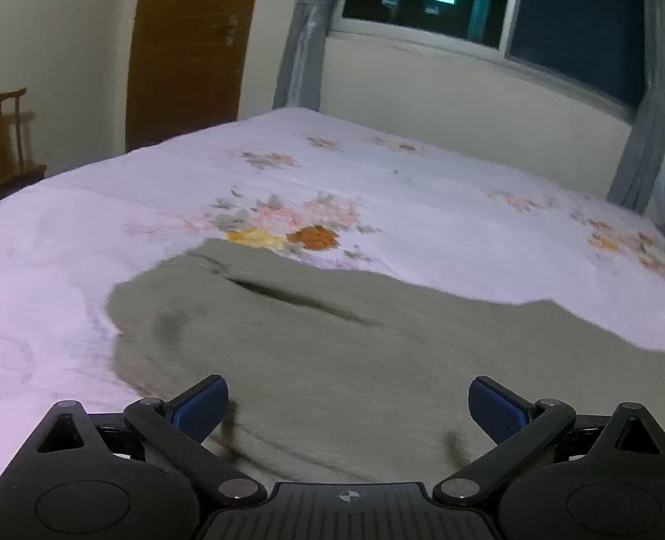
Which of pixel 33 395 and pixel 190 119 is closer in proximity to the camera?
pixel 33 395

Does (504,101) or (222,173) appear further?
(504,101)

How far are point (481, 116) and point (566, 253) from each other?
126.4 centimetres

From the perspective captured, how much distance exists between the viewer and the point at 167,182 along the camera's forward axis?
0.493 m

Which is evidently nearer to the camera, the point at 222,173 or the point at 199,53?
the point at 222,173

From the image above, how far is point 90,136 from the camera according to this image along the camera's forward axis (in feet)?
5.941

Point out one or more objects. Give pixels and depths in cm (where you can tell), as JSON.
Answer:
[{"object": "pale pink floral sheet", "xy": [72, 253], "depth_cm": 29.6}, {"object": "door", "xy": [188, 36], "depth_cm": 164.4}, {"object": "wooden chair", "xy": [1, 142]}]

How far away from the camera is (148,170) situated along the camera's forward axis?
520 millimetres

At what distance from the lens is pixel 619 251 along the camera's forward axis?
0.584 meters

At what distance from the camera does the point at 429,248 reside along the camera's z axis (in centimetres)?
43.2

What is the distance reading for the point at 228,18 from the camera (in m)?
1.568

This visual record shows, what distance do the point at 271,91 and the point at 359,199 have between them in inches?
55.88

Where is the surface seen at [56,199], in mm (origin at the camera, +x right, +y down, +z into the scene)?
(-348, -93, 377)

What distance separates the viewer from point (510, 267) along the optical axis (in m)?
0.416

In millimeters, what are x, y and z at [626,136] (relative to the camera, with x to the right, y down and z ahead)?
(1414, -681, 1338)

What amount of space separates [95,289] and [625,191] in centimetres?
196.7

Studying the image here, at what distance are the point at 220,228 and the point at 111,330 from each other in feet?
0.638

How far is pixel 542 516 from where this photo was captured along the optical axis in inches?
1.76
